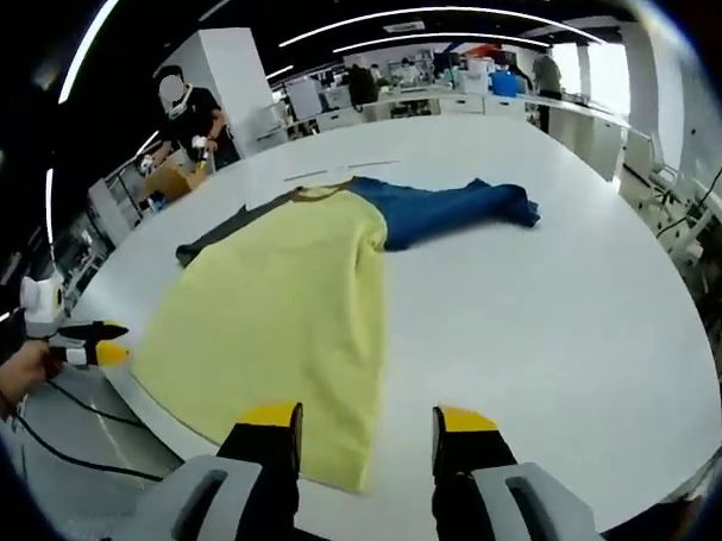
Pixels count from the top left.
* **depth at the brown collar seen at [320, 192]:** 43.1 cm
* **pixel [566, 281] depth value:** 17.9 cm
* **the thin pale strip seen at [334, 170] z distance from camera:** 53.1 cm
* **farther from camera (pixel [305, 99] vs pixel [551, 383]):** Pixel [305, 99]
